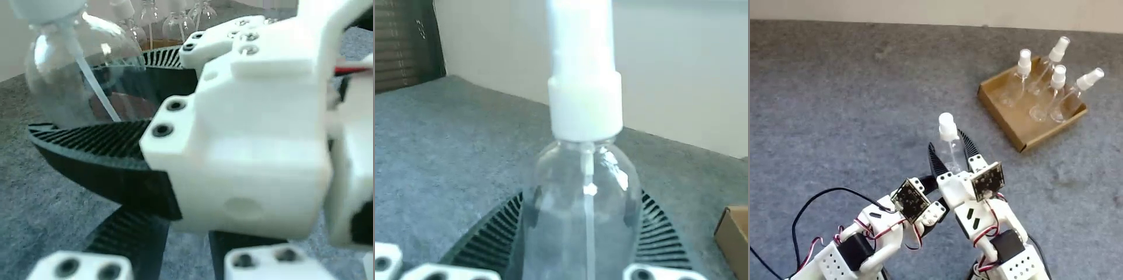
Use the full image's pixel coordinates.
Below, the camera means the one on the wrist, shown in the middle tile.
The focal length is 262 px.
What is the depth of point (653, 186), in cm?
34.4
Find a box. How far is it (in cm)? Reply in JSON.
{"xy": [734, 233], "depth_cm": 23.8}
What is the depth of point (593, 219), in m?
0.107
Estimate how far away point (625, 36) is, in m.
0.430
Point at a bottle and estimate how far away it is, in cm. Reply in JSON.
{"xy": [582, 197], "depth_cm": 10.6}
